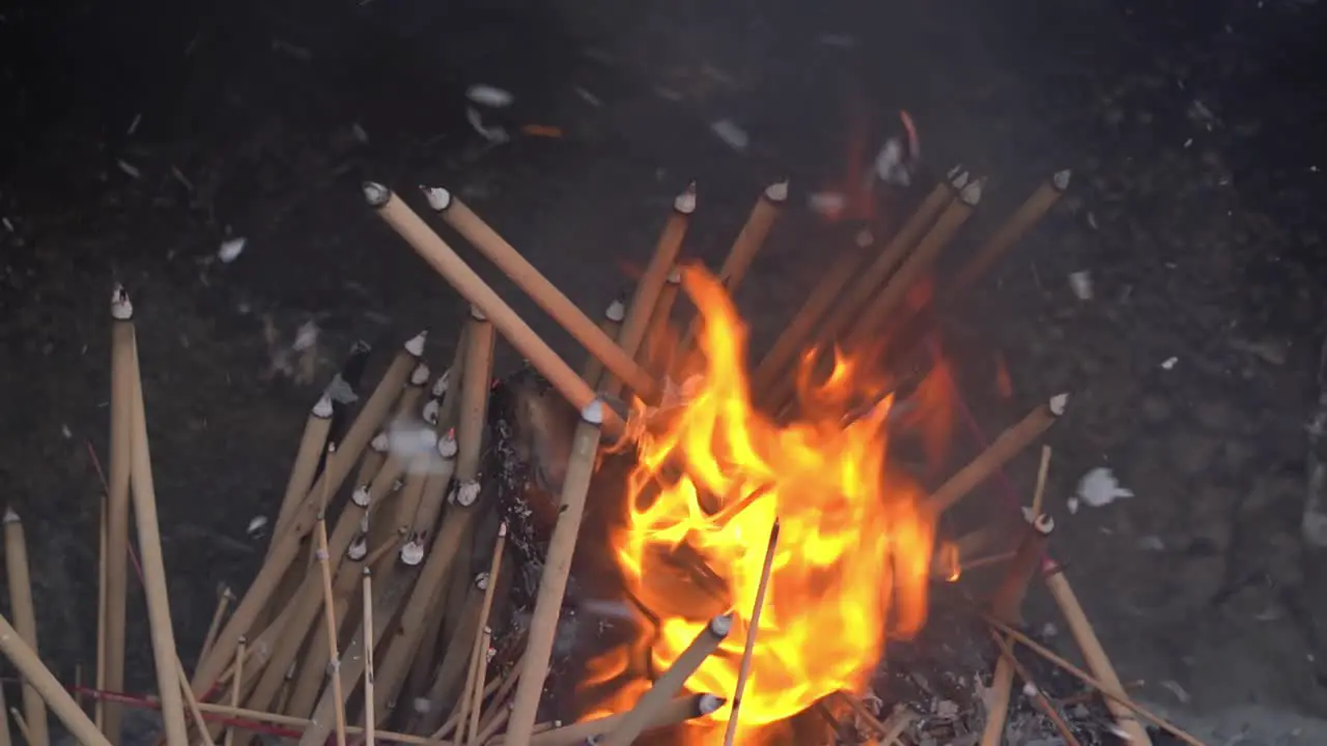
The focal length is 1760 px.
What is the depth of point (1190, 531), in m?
1.37
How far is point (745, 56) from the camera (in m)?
1.28
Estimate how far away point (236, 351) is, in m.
1.31
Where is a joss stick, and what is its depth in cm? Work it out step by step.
Pixel: (308, 511)
Endpoints: (194, 692), (422, 336)
Span in pixels = √((422 − 194)² + (692 − 336)²) = 423 px
Real span ≈ 27.0 cm
Depth = focal length × real span / span in pixels = 1760 × 27.0 / 423 = 112.3 cm
